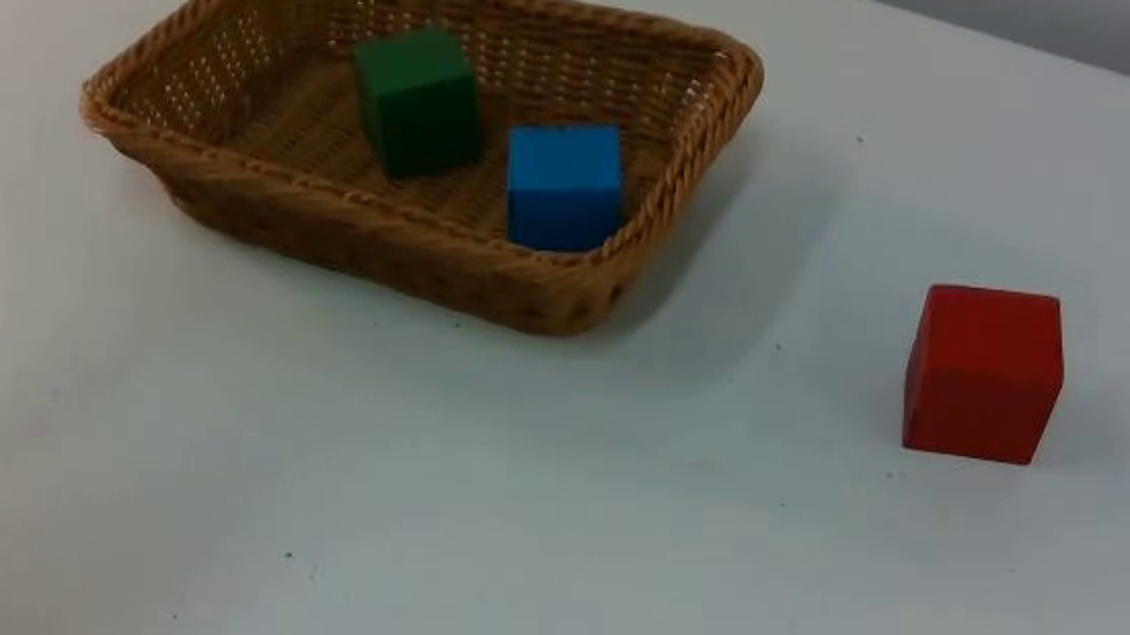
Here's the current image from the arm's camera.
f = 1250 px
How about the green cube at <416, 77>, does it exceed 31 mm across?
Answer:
Yes.
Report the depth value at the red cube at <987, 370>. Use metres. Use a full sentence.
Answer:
The z-distance from the camera to the red cube at <987, 370> is 0.473 m.
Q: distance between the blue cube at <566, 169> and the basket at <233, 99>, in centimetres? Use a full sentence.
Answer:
Measured point to point, the blue cube at <566, 169> and the basket at <233, 99> are 22.1 cm apart.
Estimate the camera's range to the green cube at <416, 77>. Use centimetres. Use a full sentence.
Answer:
The distance from the camera to the green cube at <416, 77> is 60.5 cm.
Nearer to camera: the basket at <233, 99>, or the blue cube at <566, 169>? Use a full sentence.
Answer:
Of the basket at <233, 99> and the blue cube at <566, 169>, the one in front from the camera's view is the blue cube.
